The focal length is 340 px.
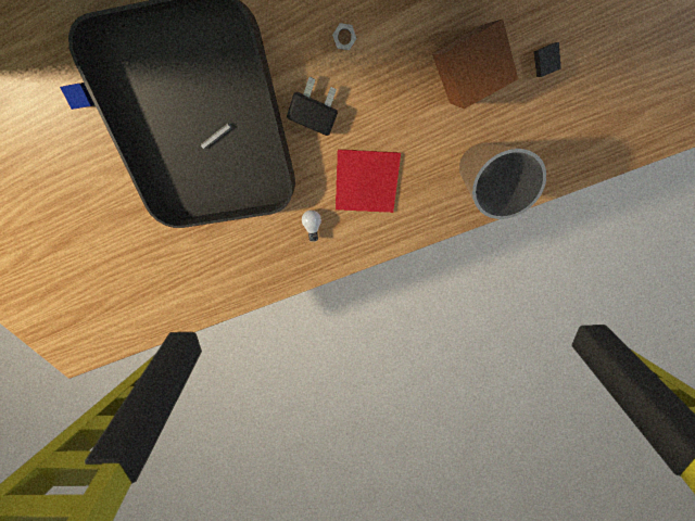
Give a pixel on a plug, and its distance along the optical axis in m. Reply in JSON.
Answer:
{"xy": [313, 110], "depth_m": 0.331}

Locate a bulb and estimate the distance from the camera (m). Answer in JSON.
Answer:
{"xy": [312, 224], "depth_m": 0.386}

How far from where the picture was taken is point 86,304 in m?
0.47

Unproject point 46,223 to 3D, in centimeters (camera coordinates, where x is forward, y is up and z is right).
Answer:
(40.8, 4.5, -36.5)

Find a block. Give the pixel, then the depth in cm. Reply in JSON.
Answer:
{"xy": [476, 64], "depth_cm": 28.5}

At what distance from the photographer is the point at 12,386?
4.732 feet

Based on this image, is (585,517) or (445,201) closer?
(445,201)

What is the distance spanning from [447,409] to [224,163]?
152.6 centimetres

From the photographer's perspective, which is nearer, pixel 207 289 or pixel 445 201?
pixel 445 201

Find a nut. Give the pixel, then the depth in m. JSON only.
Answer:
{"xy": [352, 35], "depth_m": 0.306}

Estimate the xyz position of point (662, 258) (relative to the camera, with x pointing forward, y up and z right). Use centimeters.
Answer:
(114.1, 0.6, 106.8)

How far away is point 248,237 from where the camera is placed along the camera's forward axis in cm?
41.9

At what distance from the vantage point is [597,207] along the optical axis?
1.05 metres

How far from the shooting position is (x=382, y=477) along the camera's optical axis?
5.963 feet

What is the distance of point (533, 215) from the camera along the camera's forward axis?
105.9 centimetres

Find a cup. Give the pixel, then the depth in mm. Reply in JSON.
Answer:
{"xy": [502, 179], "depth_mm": 364}

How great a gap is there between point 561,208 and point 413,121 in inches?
36.13

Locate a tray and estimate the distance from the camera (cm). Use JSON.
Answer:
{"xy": [181, 101], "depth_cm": 33.9}

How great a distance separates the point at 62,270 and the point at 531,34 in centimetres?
60.5

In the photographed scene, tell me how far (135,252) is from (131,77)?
8.07 inches

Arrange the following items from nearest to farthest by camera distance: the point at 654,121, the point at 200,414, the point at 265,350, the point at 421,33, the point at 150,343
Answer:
1. the point at 421,33
2. the point at 654,121
3. the point at 150,343
4. the point at 265,350
5. the point at 200,414

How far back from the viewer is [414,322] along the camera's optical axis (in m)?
1.28

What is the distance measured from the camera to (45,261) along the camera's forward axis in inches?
17.12
